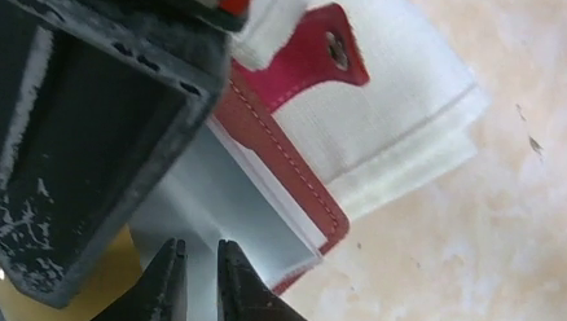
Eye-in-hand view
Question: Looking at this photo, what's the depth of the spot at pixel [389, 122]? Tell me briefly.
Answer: It's roughly 17.7 cm from the lens.

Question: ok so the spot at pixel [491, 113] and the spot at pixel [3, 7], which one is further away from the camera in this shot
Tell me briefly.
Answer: The spot at pixel [491, 113].

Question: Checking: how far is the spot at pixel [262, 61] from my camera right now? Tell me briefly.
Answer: I'd say 14.8 cm.

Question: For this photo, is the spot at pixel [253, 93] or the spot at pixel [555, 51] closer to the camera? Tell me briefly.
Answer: The spot at pixel [253, 93], by the look of it.

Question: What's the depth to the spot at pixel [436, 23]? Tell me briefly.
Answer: 21.9 cm or so.

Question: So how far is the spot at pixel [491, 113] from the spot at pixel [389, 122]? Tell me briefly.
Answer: roughly 7.0 cm

